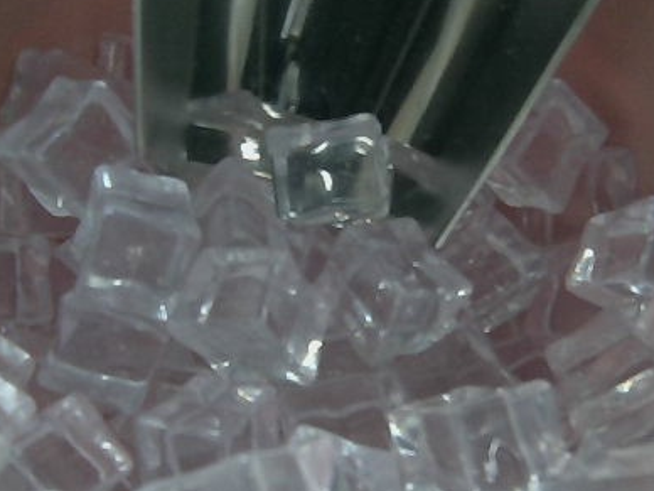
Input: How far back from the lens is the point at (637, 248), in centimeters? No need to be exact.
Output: 17
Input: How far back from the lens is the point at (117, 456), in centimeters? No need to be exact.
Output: 15
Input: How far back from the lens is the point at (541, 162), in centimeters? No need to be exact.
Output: 19
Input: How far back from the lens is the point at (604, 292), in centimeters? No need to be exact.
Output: 18
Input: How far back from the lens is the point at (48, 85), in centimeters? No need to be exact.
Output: 19
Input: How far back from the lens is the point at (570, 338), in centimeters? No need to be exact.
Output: 18
